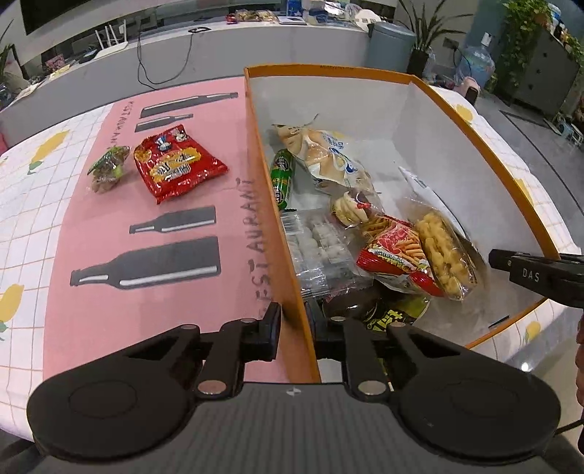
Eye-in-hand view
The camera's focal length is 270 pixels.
Pixel 185,50 vs the red stick-snack bag located at 394,253: how much deeper into the scene is the first? approx. 86.1 centimeters
Pixel 133,140 vs the orange-rimmed box located at 365,102: how much deeper into the scene is the first? approx. 4.6 centimeters
Pixel 399,174 vs the small green packet located at 108,171: how much deeper into the scene is the first? approx. 5.5 centimeters
Pixel 341,117 vs pixel 502,193: how much deeper into the scene is the first? approx. 11.7 centimeters
Tell me: pixel 194,100 or the pink mat located at 110,255, which is nearer the camera? the pink mat located at 110,255
